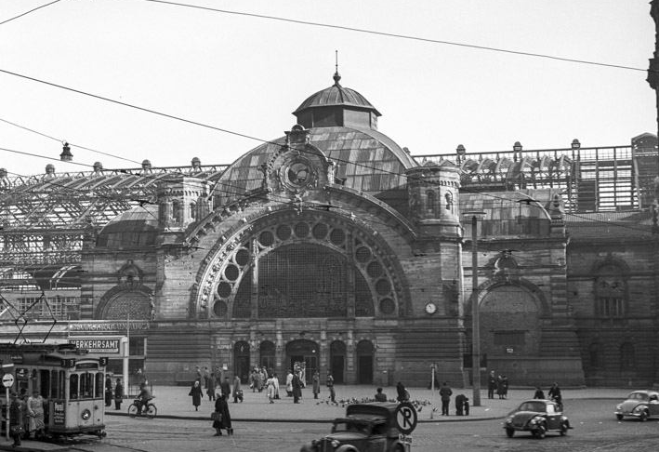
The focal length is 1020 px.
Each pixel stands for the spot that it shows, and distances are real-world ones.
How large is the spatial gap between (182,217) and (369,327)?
53.3ft

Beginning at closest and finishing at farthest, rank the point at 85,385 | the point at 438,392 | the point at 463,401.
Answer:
the point at 85,385 < the point at 463,401 < the point at 438,392

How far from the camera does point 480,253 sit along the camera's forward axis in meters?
72.4

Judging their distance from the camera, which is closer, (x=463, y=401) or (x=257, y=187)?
(x=463, y=401)

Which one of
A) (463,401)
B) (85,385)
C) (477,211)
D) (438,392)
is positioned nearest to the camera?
(85,385)

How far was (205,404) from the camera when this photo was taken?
54.0 metres

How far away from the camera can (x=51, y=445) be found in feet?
110

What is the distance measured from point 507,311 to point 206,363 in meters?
21.6

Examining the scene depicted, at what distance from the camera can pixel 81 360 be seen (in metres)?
35.1

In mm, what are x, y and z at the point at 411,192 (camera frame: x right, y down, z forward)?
(5731, -2377, 71394)

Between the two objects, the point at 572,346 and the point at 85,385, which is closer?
the point at 85,385

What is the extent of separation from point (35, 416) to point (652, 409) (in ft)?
84.4

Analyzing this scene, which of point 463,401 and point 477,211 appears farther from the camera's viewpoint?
point 477,211

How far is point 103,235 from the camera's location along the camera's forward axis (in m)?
80.0

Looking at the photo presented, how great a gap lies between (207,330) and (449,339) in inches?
682

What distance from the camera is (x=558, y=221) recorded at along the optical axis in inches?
2800

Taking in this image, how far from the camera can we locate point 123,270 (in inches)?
3033

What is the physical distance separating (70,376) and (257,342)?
126ft

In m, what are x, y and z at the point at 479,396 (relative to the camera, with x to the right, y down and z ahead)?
(7.38, 8.41, 50.13)

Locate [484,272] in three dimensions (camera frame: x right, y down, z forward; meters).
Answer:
(10.94, 3.24, 71.72)

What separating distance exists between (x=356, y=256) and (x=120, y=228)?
2002cm

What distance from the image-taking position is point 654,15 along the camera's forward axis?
241 ft

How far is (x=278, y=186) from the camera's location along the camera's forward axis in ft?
240
